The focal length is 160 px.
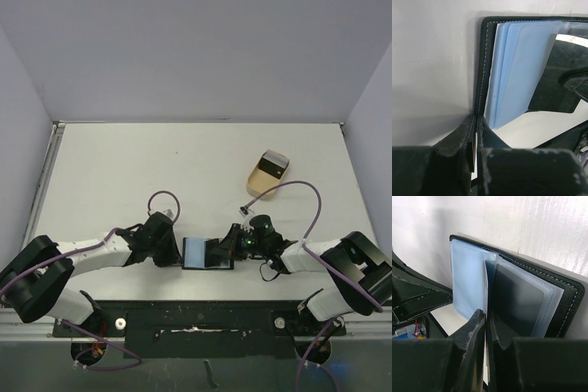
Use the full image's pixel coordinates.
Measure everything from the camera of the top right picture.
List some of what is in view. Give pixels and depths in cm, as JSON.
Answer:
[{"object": "thin dark credit card", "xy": [566, 69], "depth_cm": 15.8}]

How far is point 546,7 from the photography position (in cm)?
13.2

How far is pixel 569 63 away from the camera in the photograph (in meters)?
0.155

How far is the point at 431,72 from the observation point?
107 mm

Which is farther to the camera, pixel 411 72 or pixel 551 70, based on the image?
pixel 551 70

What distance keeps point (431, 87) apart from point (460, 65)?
2.6 centimetres

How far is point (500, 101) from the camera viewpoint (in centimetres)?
13.9

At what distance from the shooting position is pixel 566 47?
146 millimetres

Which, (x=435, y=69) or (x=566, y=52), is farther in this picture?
(x=566, y=52)

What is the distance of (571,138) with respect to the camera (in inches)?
12.86

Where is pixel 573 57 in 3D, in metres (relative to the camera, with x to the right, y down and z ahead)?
(0.077, -0.038, 0.152)

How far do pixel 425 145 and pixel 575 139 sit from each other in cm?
31.6

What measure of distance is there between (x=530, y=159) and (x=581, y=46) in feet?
0.490

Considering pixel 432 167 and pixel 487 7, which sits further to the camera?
pixel 487 7

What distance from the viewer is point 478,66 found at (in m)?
0.121

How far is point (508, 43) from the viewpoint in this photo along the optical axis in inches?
4.42

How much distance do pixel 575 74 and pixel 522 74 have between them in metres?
0.059

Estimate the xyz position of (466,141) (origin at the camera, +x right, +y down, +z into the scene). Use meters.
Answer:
(-0.012, 0.023, 0.083)
